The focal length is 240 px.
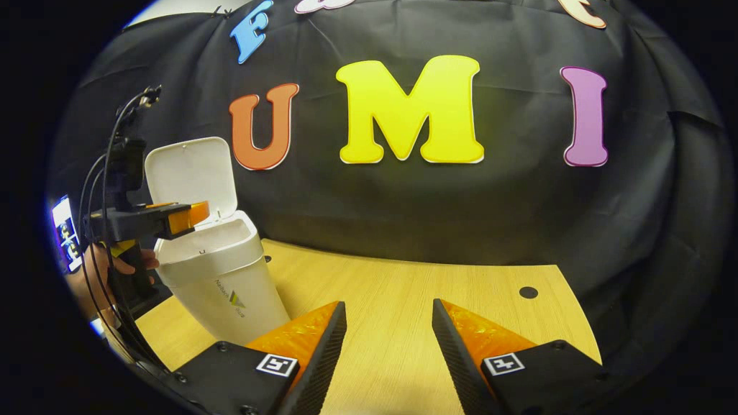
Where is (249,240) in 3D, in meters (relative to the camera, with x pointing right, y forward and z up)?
(-0.194, 0.333, -0.060)

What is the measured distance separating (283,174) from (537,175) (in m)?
0.725

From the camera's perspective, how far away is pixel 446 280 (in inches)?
23.91

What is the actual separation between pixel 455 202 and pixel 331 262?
1.475 ft

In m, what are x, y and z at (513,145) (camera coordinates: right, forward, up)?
(0.338, 0.451, 0.168)

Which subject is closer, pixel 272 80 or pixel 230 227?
pixel 230 227

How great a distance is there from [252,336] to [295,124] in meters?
0.634

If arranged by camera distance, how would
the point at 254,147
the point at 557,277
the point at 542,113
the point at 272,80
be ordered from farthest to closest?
the point at 254,147, the point at 272,80, the point at 557,277, the point at 542,113

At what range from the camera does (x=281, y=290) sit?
591 millimetres

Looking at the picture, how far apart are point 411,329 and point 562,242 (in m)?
0.527

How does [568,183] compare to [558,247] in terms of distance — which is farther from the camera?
[558,247]

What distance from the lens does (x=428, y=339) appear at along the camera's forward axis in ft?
1.339

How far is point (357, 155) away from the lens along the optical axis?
0.593 m

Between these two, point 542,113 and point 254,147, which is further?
point 254,147

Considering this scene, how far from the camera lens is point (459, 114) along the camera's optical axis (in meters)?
0.470

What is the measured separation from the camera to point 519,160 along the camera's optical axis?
45.7 centimetres

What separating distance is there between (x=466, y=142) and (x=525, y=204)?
0.243 metres

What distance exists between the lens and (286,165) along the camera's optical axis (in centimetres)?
67.6

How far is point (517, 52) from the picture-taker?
355 millimetres

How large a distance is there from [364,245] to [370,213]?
0.137 m

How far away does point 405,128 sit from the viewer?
0.526 m

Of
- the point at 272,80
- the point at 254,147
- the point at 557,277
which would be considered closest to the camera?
the point at 557,277

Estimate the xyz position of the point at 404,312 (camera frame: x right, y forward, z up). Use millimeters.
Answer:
(80, 498, -287)
